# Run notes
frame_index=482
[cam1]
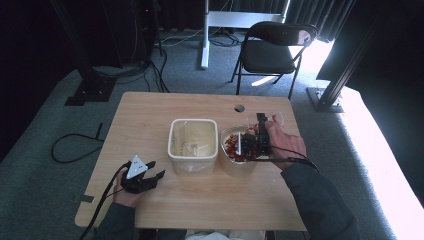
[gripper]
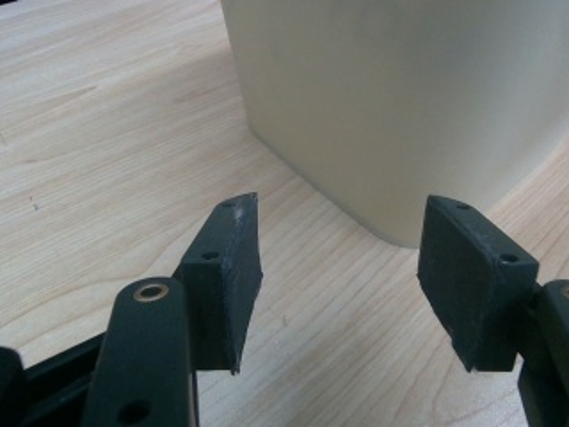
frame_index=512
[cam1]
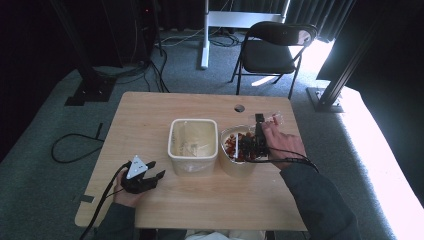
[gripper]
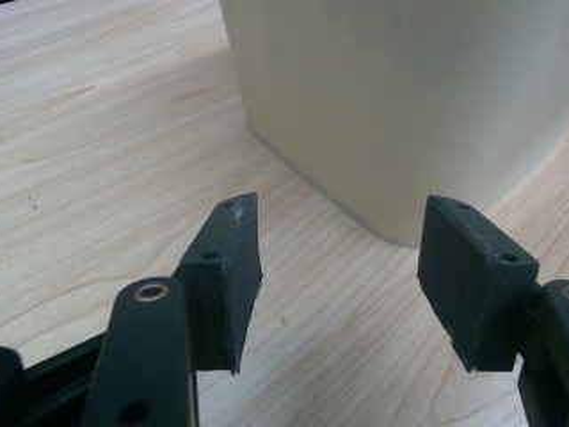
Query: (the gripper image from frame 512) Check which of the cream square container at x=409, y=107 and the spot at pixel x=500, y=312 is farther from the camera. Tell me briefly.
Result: The cream square container at x=409, y=107 is deeper.
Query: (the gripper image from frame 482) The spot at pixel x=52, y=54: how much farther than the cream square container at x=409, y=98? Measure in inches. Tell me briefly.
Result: I'd say 7.4 inches.
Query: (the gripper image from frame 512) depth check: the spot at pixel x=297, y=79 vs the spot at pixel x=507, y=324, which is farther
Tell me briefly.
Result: I think the spot at pixel x=297, y=79.
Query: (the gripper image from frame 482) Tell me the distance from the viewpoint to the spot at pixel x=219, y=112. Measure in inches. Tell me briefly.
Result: It's 9.5 inches away.
